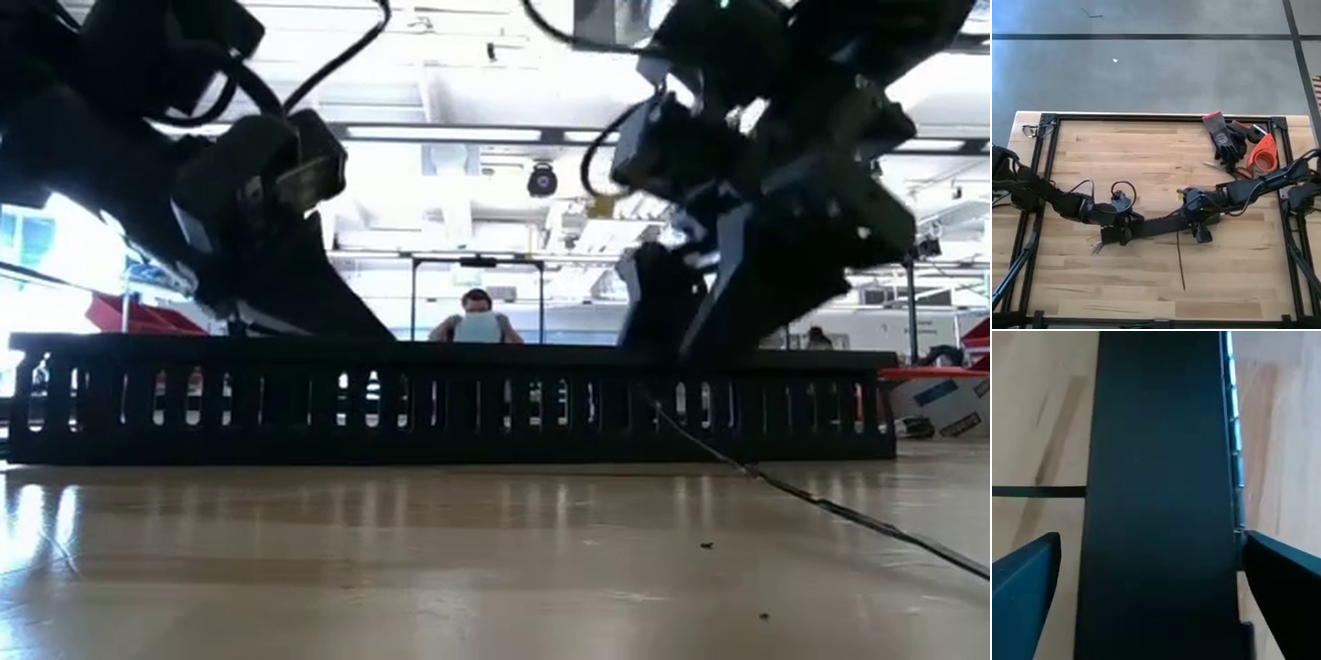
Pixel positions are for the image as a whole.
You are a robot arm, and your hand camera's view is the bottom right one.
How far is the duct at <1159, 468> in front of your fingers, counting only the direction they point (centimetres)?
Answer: 0.7 cm
